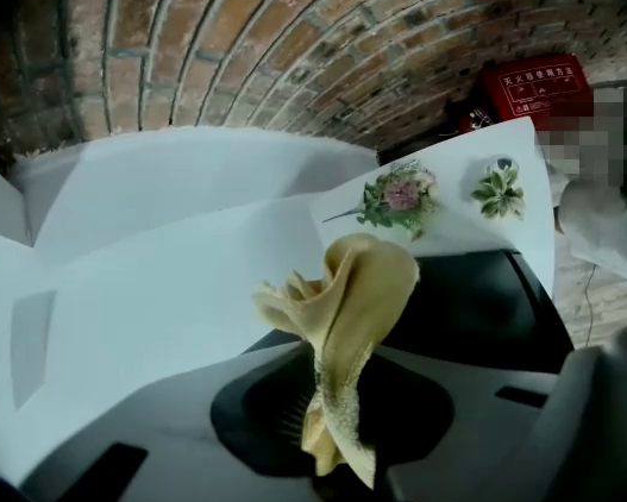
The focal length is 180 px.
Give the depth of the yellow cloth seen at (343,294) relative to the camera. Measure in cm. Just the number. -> 9.3
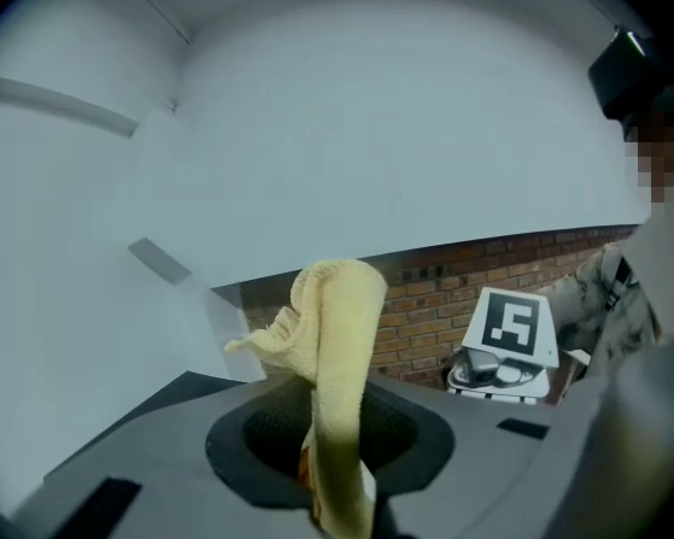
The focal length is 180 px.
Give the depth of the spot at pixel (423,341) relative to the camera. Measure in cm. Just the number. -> 71.3
